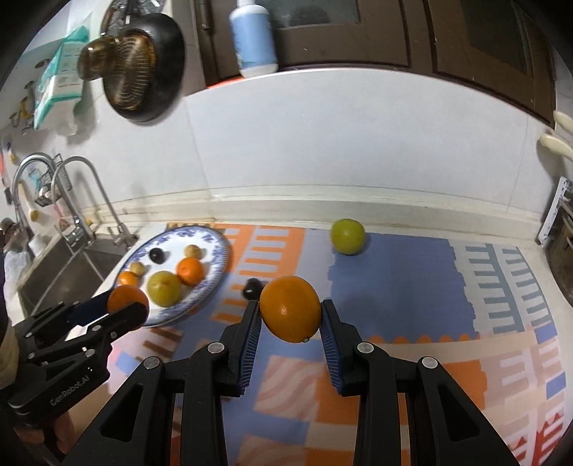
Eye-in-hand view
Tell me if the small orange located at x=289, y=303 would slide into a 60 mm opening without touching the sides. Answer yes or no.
yes
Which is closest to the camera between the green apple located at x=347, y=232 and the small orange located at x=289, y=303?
the small orange
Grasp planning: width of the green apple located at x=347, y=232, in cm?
4.7 cm
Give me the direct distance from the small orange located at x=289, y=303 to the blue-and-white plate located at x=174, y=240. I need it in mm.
347 mm
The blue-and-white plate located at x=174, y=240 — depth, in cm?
37.3 cm
